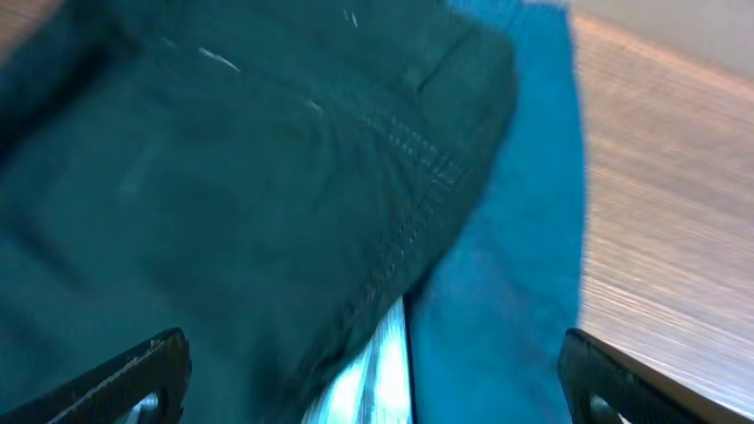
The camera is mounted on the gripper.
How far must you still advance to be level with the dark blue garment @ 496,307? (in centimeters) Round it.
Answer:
It's 7 cm.
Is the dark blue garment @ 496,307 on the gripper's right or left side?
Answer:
Right for the dark blue garment @ 496,307.
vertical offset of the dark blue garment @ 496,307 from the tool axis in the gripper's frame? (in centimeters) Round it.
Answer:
Move the gripper 5 cm down.
